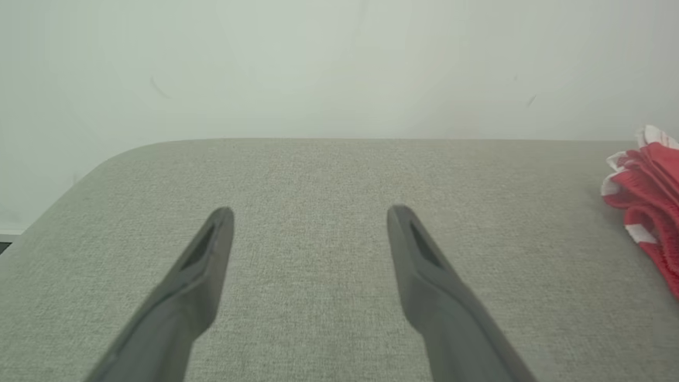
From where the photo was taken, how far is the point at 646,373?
196 mm

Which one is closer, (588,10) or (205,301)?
(205,301)

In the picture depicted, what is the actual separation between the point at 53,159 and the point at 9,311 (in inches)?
19.69

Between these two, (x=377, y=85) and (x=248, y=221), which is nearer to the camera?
(x=248, y=221)

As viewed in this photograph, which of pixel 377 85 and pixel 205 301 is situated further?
pixel 377 85

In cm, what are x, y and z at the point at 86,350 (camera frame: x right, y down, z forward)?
(-14.6, 9.2, 19.7)

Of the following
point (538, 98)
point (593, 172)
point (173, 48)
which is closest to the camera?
point (593, 172)

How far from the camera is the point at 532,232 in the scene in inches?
11.23

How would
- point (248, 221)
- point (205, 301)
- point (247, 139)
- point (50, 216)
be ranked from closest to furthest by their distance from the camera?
point (205, 301) < point (248, 221) < point (50, 216) < point (247, 139)

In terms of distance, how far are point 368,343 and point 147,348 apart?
162 millimetres

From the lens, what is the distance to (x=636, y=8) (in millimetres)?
543

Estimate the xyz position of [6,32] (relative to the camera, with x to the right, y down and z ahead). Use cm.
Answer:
(-49.7, -24.0, 51.1)

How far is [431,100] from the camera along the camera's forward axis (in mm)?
596

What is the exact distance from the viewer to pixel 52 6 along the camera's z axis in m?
0.50

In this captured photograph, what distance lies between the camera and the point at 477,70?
577mm

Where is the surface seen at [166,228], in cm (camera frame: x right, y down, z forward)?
(-13.7, 3.0, 28.6)

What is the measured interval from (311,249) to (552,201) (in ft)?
0.68

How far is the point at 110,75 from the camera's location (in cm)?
55.1

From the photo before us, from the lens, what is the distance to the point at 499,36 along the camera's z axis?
1.823 feet

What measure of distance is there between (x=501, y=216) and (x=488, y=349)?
0.26 metres

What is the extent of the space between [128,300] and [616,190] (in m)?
0.36

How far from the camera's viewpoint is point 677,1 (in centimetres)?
54.0

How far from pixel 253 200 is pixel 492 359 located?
0.27 meters
